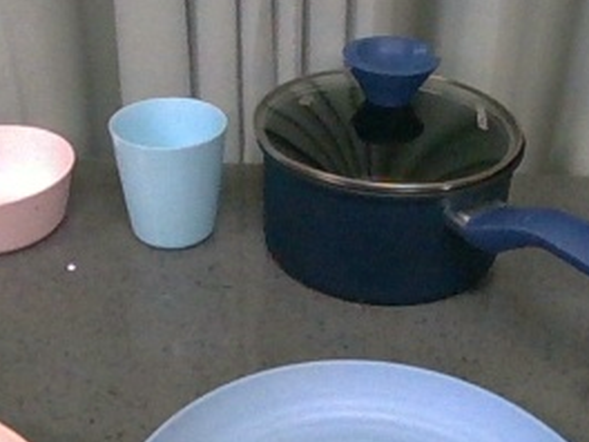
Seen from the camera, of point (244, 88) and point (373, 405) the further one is point (244, 88).
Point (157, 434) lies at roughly 39.5 centimetres from the camera.
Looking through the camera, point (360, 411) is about 45.0 centimetres away.
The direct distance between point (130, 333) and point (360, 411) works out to 14.9 centimetres.
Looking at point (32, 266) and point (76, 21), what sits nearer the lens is point (32, 266).
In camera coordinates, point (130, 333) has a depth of 51.8 centimetres.
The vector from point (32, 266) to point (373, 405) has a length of 25.2 centimetres.
